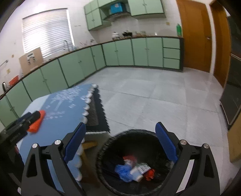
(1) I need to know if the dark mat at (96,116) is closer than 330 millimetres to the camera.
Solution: no
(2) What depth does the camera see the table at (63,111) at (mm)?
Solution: 319 millimetres
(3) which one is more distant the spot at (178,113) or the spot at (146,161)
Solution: the spot at (178,113)
